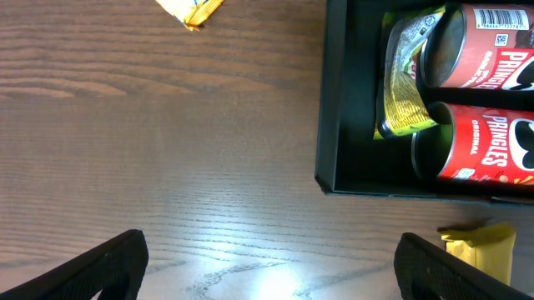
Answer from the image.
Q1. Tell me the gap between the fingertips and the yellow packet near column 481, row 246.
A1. 25.2 cm

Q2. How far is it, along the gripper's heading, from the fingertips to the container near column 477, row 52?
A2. 14.1 cm

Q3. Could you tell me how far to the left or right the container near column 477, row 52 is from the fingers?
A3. right: 15.6 cm

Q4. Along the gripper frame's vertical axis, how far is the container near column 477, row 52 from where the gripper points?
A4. up: 5.0 cm

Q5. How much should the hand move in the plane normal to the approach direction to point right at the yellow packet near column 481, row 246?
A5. right: 19.5 cm, down: 11.5 cm

